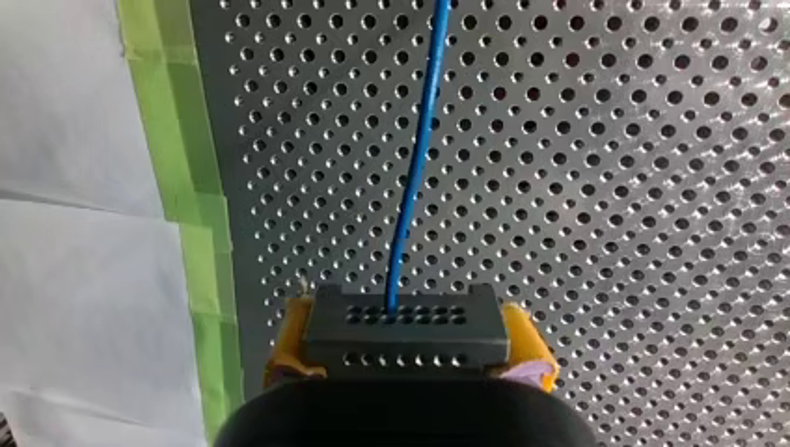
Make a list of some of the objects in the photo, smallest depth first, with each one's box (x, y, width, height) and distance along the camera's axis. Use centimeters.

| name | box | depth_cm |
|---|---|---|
| green masking tape | [119, 0, 123, 441] | 36.3 |
| white paper sheet | [0, 0, 162, 216] | 41.0 |
| white paper sheet | [0, 201, 203, 244] | 50.4 |

